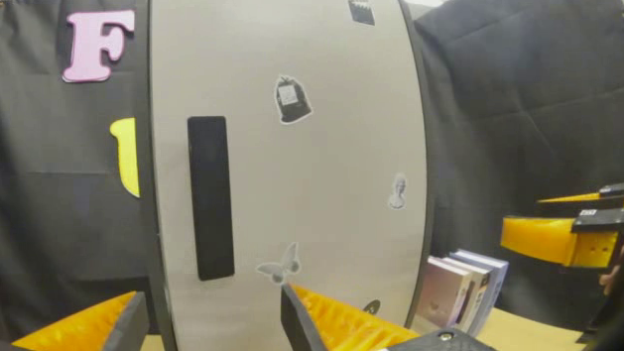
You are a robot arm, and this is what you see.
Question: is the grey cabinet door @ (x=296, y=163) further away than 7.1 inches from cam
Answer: Yes.

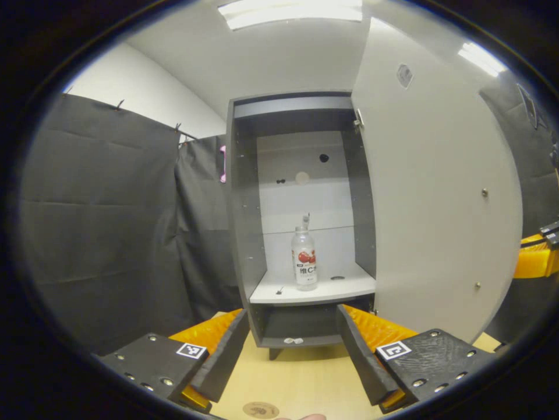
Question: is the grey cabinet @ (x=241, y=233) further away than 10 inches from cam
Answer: Yes.

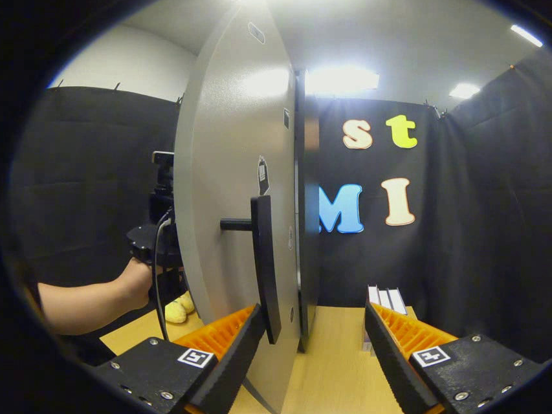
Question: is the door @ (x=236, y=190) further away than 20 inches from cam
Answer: No.

